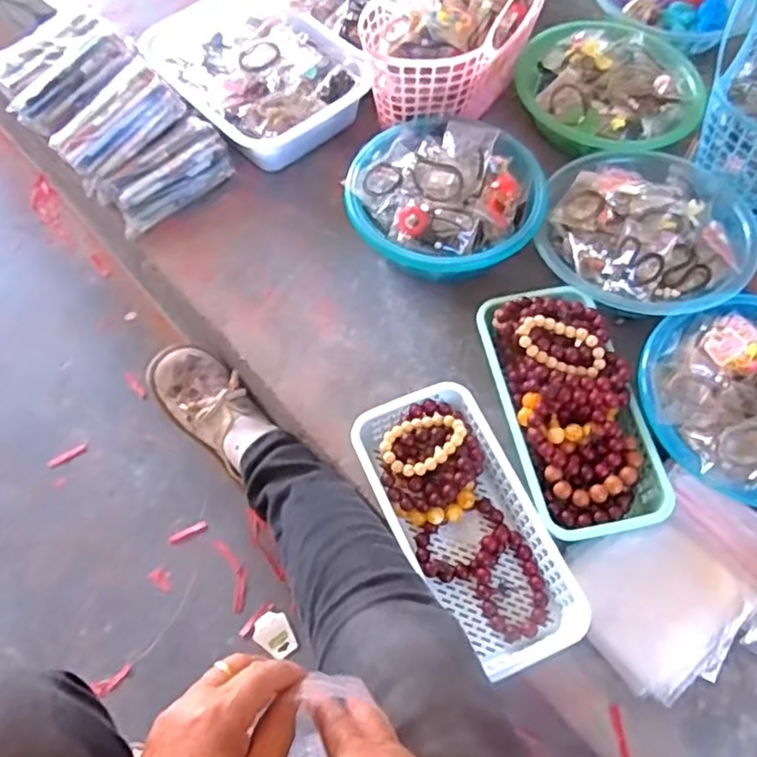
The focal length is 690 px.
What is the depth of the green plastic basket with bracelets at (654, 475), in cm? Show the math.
Edges: (516, 293), (619, 534)
Physical size ≈ 26.3 cm
Apparent size = sqrt((619 - 516)^2 + (534 - 293)^2) = 262 px
Depth = focal length * physical size / apparent size = 690 * 26.3 / 262 = 69.3 cm
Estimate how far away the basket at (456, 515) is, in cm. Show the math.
Edges: (395, 399), (542, 660)
Physical size ≈ 28.5 cm
Apparent size = sqrt((542 - 395)^2 + (660 - 399)^2) = 300 px
Depth = focal length * physical size / apparent size = 690 * 28.5 / 300 = 65.5 cm
